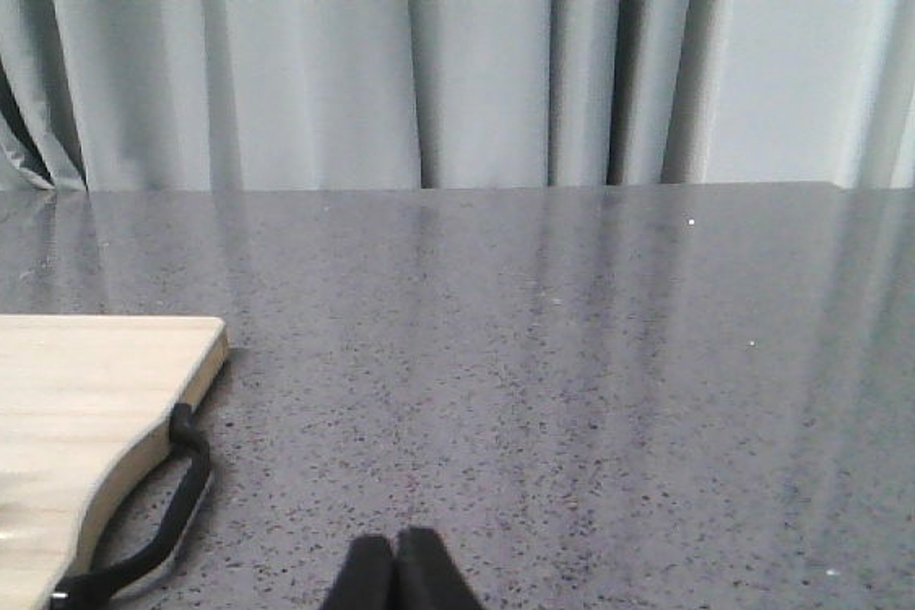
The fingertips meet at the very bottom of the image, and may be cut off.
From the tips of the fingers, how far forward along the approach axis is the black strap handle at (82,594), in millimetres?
81 mm
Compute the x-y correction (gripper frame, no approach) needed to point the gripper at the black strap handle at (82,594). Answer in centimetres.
left 8 cm and down 6 cm
